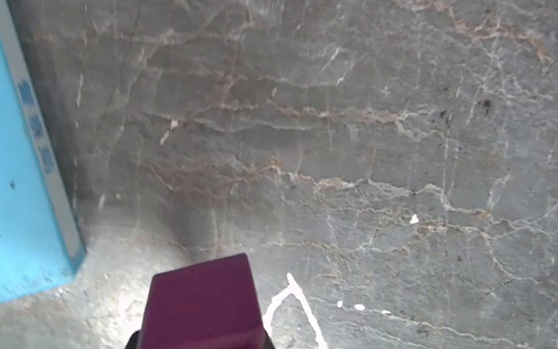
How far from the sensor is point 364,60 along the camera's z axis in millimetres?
125

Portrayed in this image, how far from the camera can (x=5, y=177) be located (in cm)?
9.2

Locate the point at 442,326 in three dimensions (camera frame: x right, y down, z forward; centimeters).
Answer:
(5.5, 4.9, 15.4)

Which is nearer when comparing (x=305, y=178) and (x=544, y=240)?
(x=305, y=178)

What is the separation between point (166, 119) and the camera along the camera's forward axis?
114 mm

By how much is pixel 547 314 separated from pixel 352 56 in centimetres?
11.5

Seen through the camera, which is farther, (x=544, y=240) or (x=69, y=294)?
(x=544, y=240)

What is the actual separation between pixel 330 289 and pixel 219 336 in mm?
74

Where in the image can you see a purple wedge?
(197, 305)

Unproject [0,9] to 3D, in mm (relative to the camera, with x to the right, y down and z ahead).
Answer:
(-77, -43, 88)

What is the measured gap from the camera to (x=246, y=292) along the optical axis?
83 mm

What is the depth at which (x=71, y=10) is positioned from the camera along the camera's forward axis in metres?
0.099

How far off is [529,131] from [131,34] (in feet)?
0.437

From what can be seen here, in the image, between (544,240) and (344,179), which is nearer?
(344,179)

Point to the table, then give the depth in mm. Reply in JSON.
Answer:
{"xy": [390, 181], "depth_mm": 137}

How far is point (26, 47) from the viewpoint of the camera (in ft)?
0.322

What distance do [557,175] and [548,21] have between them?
1.90 inches

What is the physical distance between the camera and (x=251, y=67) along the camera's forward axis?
0.383 feet

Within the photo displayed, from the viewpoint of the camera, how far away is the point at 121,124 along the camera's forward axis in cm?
11.0
